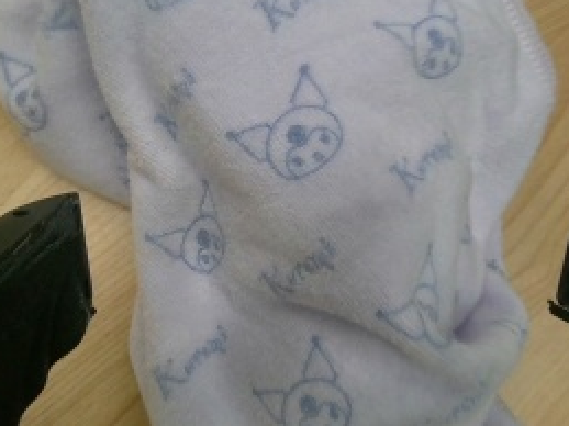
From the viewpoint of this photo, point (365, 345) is 13 cm away.
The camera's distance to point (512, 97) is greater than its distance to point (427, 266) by 3 cm.
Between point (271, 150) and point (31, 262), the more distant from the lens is point (271, 150).
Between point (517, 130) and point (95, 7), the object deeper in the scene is point (517, 130).
